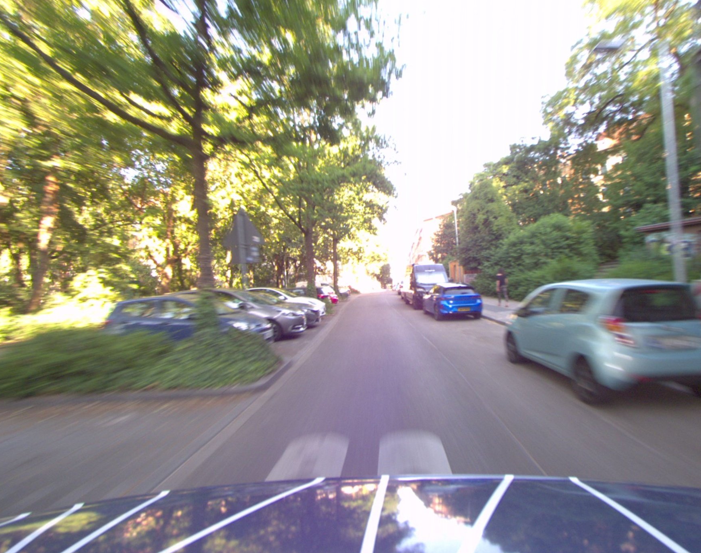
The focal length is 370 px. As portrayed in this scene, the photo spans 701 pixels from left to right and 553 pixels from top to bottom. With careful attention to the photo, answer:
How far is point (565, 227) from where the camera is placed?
18.0m

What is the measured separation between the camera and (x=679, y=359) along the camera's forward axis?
3.59m

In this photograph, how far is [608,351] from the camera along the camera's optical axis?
3.77 m

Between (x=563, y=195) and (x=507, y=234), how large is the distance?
10200 mm

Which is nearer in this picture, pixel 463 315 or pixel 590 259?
pixel 463 315

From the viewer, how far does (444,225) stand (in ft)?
158

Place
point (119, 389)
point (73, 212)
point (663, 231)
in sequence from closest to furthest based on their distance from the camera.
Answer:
1. point (119, 389)
2. point (663, 231)
3. point (73, 212)

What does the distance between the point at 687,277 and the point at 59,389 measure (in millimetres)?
14411

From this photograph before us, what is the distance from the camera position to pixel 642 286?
460 inches

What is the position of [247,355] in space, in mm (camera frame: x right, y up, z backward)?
(-1757, -1413, -6635)

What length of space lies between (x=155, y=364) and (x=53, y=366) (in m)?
1.45

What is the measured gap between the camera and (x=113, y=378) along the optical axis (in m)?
5.93

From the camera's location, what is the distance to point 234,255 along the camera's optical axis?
7.21 metres

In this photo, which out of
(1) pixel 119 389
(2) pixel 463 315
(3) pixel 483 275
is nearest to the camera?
(1) pixel 119 389

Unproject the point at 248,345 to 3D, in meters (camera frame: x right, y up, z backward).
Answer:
(-1.81, -1.27, -6.88)

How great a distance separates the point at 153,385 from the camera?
232 inches

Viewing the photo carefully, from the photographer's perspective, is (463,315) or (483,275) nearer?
(463,315)

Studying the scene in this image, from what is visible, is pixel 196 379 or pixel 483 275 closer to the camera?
pixel 196 379

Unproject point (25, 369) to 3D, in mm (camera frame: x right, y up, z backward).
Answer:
(-4797, -1402, -5965)

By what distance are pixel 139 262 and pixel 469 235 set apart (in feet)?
178

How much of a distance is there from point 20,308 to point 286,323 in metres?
12.9

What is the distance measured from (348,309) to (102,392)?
17498mm

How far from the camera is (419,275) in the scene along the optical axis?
19.9 m
